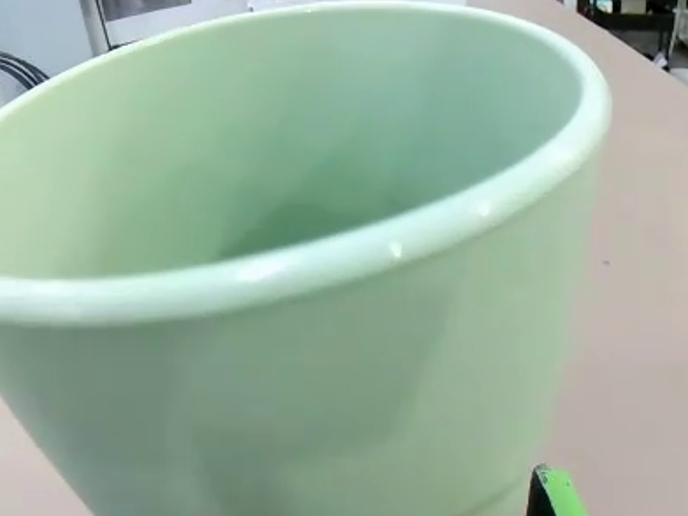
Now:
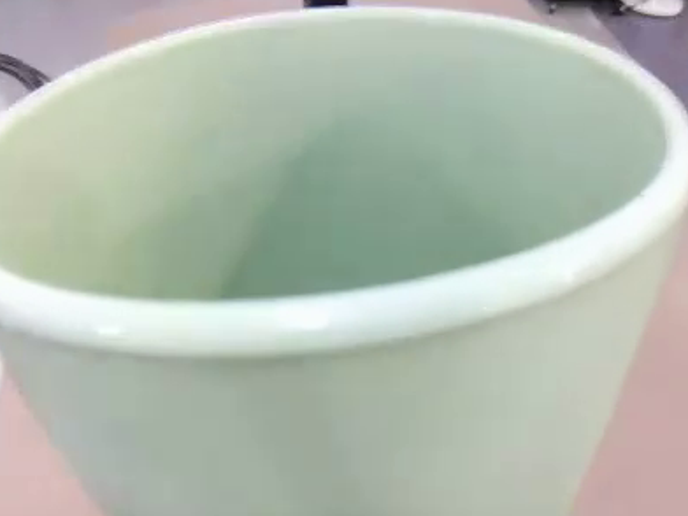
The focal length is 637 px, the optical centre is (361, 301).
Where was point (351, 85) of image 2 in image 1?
moved
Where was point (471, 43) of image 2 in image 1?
moved
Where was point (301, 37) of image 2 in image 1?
moved
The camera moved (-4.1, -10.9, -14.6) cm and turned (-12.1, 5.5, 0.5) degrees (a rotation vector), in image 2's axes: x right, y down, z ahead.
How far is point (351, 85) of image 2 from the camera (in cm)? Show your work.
Same point in image 1: it moved, so can't triangulate
Estimated depth ≈ 10.7 cm
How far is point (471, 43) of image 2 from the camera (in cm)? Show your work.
Same point in image 1: it moved, so can't triangulate
Estimated depth ≈ 9.7 cm
